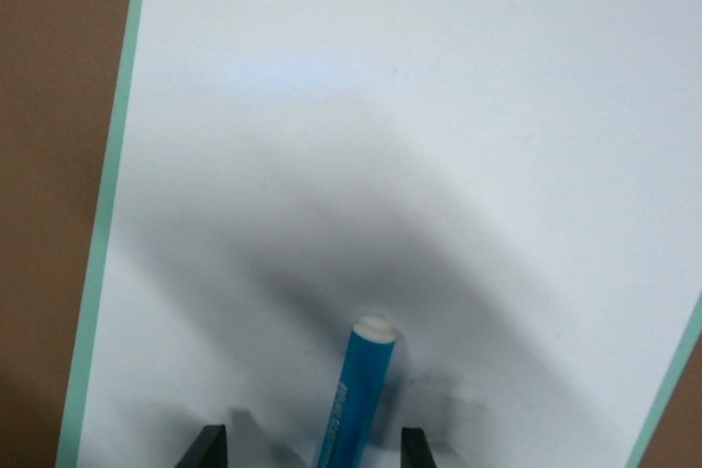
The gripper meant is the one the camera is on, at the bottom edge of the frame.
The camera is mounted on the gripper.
How much must you move, and which ways, to put your fingers on the marker?
Answer: right 0.9 cm, then up 0.4 cm, then back 0.2 cm
